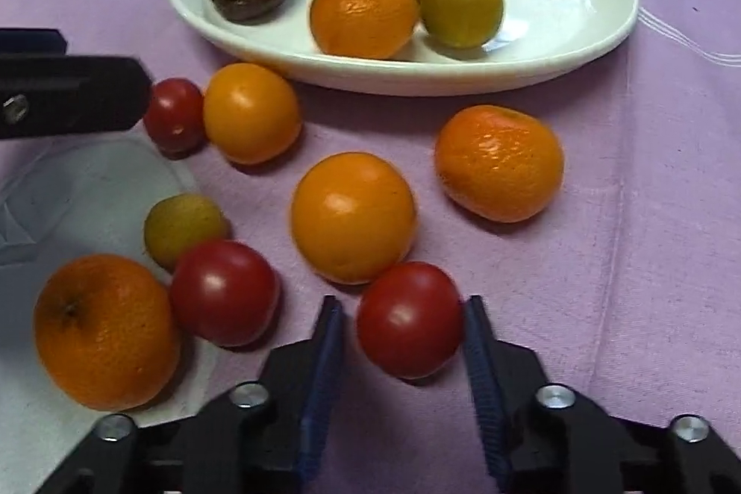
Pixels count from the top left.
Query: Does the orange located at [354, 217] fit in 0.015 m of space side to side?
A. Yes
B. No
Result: B. No
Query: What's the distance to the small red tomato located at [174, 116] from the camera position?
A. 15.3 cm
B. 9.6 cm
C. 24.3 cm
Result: A. 15.3 cm
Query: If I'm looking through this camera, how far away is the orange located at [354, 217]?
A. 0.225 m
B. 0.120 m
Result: B. 0.120 m
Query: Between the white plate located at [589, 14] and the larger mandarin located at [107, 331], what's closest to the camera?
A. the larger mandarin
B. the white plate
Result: A. the larger mandarin
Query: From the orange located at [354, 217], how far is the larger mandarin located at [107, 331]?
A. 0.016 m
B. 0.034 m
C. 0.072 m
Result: C. 0.072 m
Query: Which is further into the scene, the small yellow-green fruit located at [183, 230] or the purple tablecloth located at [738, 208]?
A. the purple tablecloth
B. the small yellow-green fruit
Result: A. the purple tablecloth
